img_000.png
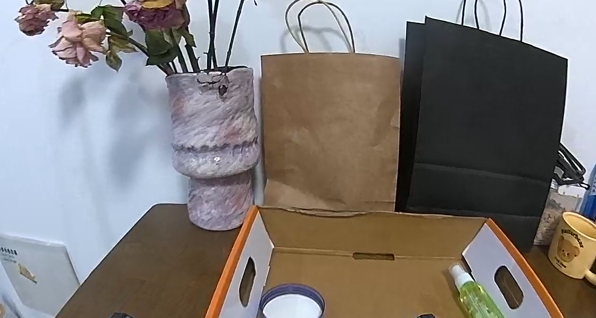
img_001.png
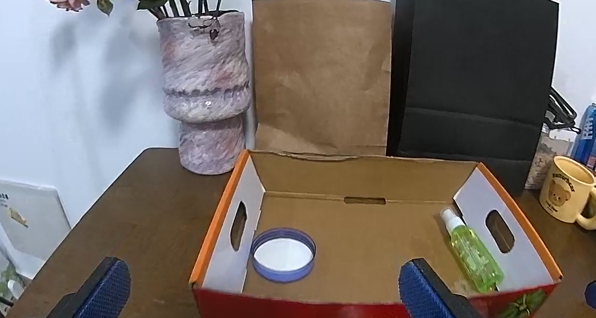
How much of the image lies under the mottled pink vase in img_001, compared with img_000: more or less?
more
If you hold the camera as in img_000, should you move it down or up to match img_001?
down
